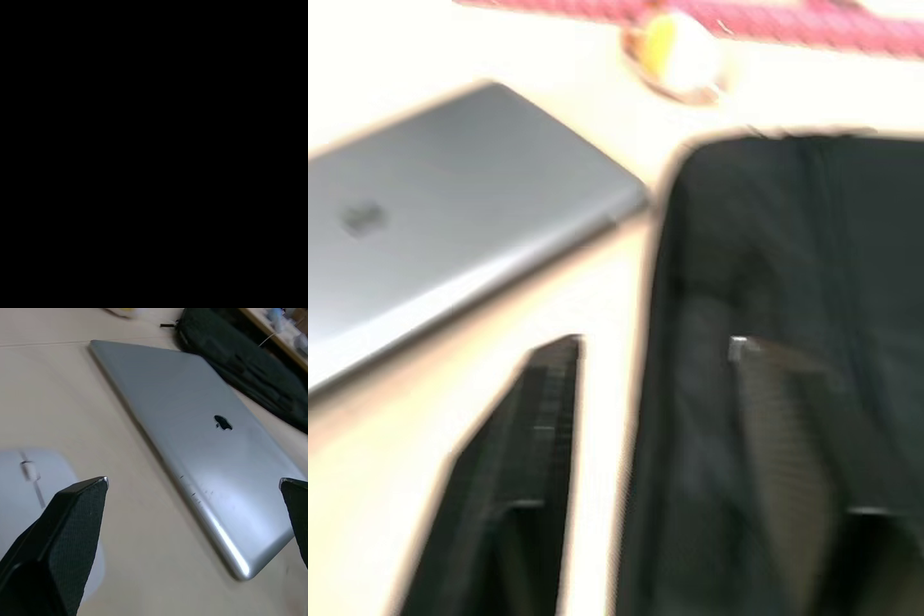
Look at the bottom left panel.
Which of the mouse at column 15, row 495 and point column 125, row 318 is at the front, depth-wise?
The mouse at column 15, row 495
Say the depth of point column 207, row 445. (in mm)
~283 mm
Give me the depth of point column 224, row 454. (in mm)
~288 mm
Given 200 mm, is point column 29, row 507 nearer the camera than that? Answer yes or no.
Yes
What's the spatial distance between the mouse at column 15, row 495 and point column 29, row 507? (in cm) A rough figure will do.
~1 cm
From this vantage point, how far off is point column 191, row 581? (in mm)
~169 mm
